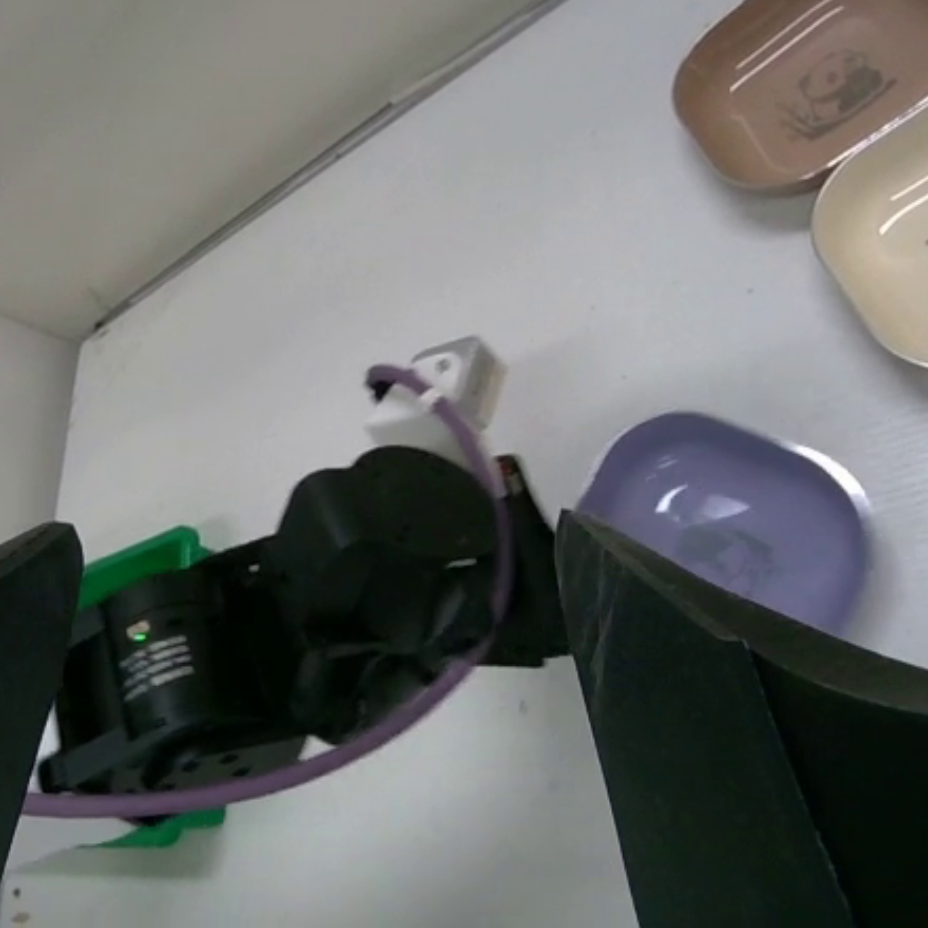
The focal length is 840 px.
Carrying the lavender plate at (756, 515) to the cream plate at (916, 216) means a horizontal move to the right in the frame.
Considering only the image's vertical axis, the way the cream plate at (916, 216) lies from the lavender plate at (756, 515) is up.
